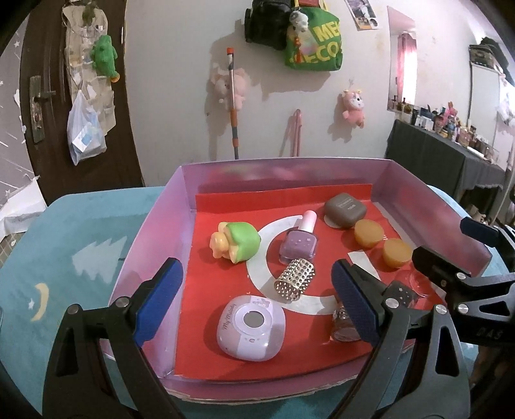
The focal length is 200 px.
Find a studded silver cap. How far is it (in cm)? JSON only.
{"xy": [292, 282], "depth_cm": 14.5}
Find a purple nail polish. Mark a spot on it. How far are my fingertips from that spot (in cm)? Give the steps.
Where the fingertips would meet: pixel (255, 257), depth ≈ 13.1 cm
Purple nail polish: pixel (299, 245), depth ≈ 18.4 cm
Ahead = object depth - fingertip depth = 18.4 - 13.1 = 5.3 cm
Right of the fingertips ≈ 4.2 cm
Down from the fingertips ≈ 0.3 cm
Straight-line distance = √(ahead² + right² + down²) = √(5.3² + 4.2² + 0.3²) = 6.8 cm
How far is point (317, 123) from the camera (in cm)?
113.1
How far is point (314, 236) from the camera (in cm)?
19.5
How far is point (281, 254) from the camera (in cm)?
18.6
